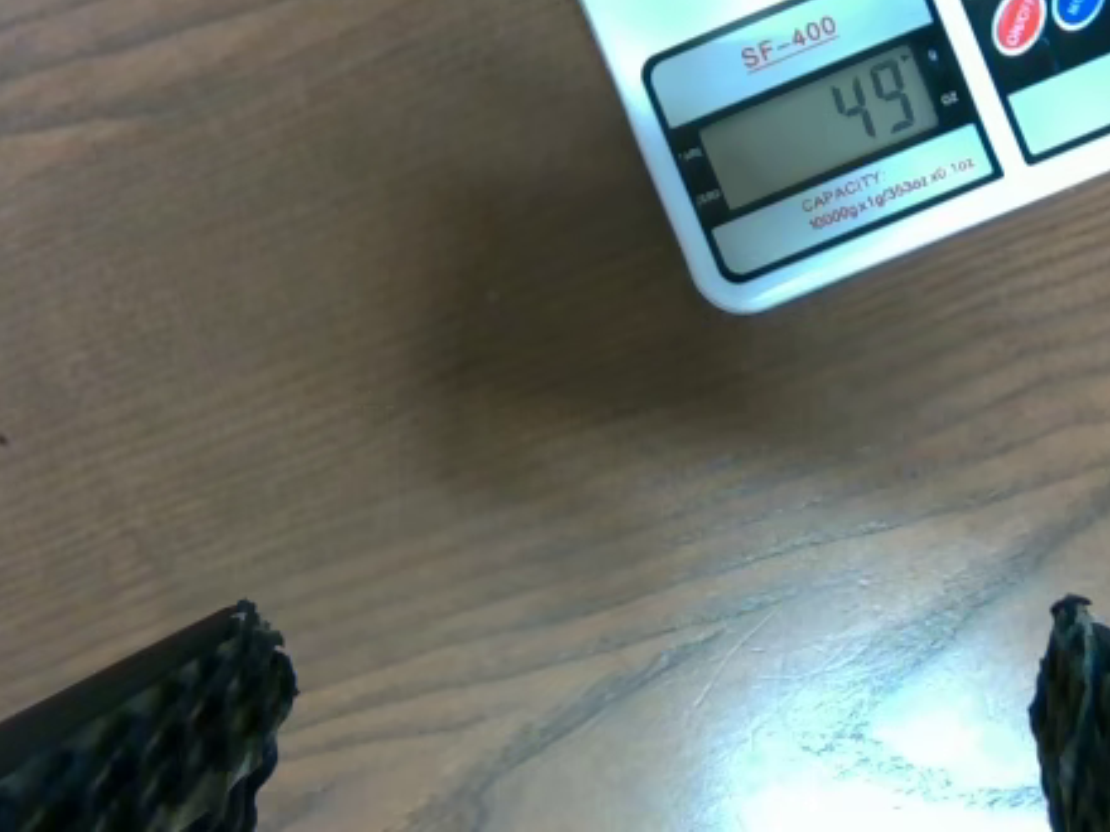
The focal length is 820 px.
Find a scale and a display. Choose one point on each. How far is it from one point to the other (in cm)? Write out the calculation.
Scale: at (889, 76), depth ≈ 18.4 cm
Display: at (848, 114), depth ≈ 18.4 cm
Difference across the image ≈ 1.2 cm
Depth difference = 18.4 − 18.4 = 0.0 cm
Distance = √(difference across the image² + depth difference²) = √(1.2² + 0.0²) = 1.2 cm
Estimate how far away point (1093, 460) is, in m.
0.192
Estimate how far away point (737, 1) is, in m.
0.186
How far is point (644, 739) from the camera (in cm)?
19.3
